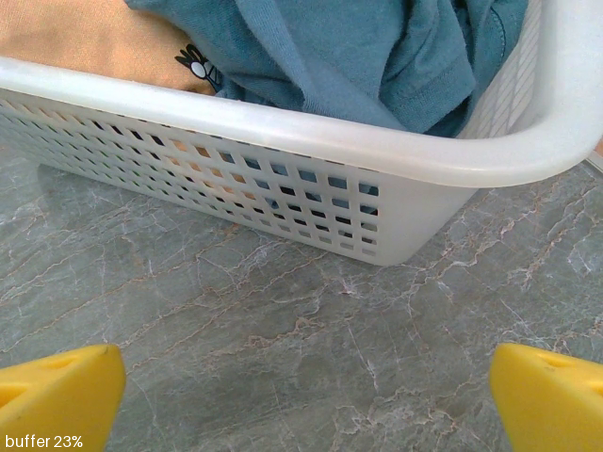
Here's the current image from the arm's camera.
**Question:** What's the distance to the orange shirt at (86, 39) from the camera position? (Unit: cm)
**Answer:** 13.7

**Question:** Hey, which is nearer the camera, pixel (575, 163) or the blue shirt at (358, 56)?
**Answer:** pixel (575, 163)

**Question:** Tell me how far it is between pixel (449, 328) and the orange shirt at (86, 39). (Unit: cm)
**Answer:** 19.0

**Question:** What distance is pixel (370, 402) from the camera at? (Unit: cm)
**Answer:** 14.7

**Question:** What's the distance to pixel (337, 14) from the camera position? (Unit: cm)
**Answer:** 13.1

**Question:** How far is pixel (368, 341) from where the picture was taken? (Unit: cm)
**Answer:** 16.4

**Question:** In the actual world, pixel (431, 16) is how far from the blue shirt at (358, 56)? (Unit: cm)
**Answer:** 3.4

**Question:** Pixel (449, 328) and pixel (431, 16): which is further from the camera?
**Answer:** pixel (449, 328)

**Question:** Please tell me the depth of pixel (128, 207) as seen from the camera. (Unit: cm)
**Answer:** 22.6

